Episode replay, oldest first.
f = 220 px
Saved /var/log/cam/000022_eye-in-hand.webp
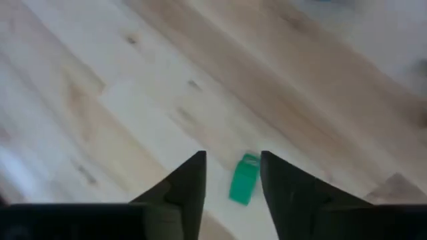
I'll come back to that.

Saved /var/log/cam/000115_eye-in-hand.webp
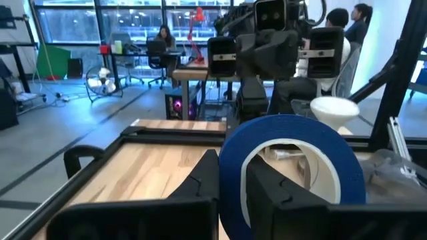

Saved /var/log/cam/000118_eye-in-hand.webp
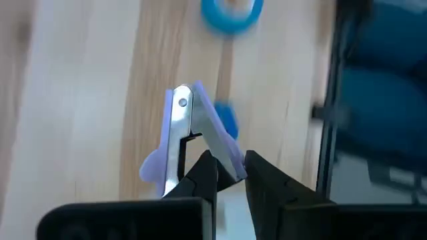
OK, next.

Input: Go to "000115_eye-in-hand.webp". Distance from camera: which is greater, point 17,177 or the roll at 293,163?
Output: point 17,177
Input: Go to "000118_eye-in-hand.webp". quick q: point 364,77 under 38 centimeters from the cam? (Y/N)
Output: Y
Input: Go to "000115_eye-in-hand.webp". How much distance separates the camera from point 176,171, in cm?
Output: approx. 51.3 centimeters
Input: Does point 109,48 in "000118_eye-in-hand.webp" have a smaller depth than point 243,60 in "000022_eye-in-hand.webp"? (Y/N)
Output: N
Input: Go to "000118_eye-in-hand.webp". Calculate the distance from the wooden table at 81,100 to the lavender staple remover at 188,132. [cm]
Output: approx. 14.9 centimeters
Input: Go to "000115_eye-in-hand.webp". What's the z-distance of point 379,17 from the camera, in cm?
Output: approx. 352.4 centimeters
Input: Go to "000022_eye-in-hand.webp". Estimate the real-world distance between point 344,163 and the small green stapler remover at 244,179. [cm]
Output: approx. 7.5 centimeters
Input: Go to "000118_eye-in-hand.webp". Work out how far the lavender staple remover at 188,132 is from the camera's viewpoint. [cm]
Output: approx. 11.2 centimeters
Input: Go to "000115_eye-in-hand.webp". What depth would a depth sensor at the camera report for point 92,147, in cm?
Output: approx. 52.7 centimeters
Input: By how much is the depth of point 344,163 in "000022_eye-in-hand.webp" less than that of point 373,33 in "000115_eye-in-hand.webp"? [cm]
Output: 346.4 centimeters
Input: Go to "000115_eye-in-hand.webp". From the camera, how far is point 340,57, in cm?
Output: approx. 27.2 centimeters
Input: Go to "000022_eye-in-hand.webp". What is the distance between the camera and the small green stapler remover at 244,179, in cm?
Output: approx. 16.5 centimeters
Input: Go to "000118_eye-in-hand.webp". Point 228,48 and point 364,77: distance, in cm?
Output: approx. 20.4 centimeters
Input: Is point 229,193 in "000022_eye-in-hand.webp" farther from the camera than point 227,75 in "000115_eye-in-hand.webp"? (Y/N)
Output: N
